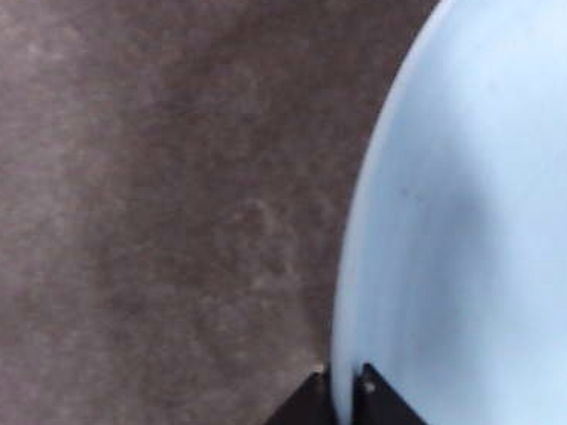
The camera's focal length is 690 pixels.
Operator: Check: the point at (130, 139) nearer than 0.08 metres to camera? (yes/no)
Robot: No
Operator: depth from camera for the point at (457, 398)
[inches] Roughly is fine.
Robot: 6 inches
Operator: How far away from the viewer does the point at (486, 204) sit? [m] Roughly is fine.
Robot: 0.15 metres
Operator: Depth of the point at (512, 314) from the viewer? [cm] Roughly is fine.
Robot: 16 centimetres
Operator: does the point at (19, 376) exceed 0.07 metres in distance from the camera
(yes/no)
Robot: Yes
